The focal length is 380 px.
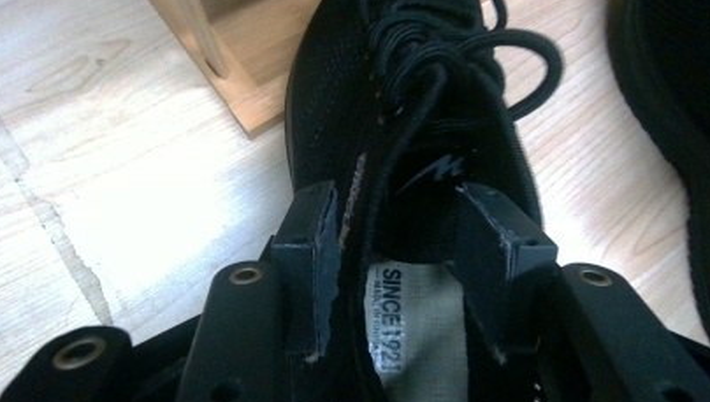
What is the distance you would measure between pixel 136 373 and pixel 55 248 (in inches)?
6.74

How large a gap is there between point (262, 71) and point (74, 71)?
0.355ft

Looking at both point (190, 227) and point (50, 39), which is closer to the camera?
point (190, 227)

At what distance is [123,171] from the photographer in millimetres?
205

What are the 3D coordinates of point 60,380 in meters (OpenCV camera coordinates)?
(-0.040, 0.024, 0.052)

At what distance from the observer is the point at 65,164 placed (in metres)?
0.205

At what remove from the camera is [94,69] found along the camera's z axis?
22.3 cm

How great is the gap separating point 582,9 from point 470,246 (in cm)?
25.7

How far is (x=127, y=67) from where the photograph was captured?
0.224m

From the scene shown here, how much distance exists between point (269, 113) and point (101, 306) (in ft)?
0.416

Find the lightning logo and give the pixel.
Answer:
(436,167)

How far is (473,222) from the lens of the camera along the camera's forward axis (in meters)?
0.093

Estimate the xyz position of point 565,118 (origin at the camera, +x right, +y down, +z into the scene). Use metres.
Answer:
(0.130, -0.051, 0.233)

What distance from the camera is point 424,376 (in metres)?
0.147

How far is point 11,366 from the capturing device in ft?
0.572

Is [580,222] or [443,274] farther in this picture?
[580,222]

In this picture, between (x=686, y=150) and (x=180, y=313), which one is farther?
(x=686, y=150)

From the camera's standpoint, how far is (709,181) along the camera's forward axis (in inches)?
7.94

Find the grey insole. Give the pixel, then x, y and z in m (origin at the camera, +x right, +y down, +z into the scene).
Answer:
[412, 329], at (0.023, 0.051, 0.152)
